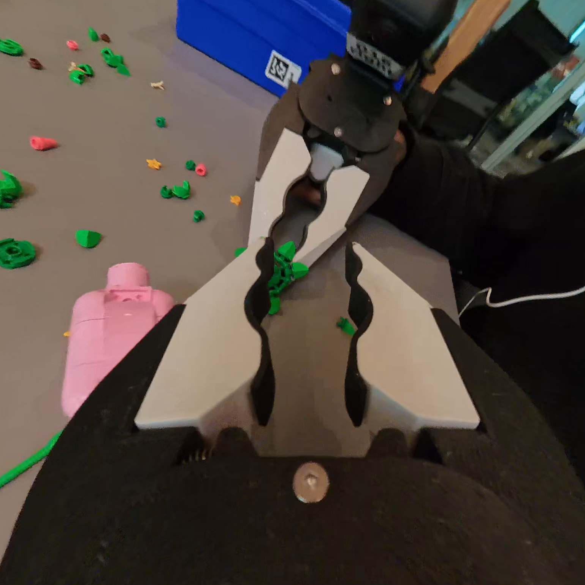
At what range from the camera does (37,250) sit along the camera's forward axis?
0.562ft

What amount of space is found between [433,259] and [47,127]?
1.159 ft

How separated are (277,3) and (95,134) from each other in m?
0.254

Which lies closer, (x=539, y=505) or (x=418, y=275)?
(x=539, y=505)

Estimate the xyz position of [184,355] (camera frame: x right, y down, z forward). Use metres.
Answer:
(-0.026, 0.015, 0.081)

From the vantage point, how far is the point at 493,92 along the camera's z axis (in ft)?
4.740

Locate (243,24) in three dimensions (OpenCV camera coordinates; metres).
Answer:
(-0.054, -0.313, 0.341)

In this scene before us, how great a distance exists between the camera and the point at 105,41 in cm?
30.3

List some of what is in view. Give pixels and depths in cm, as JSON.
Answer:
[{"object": "table", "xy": [12, 252], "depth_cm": 16.5}, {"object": "blue bin", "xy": [251, 11], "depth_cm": 32.9}]

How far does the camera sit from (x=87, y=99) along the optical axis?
249 mm

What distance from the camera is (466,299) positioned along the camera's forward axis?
347 mm

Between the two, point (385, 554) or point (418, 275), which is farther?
point (418, 275)

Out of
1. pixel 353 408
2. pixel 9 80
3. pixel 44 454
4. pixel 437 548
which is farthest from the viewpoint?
pixel 9 80

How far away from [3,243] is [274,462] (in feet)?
0.602

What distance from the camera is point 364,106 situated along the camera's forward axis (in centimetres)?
19.6

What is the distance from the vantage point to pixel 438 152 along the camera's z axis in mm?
281

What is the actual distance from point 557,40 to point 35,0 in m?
1.841

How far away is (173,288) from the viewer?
0.625 feet
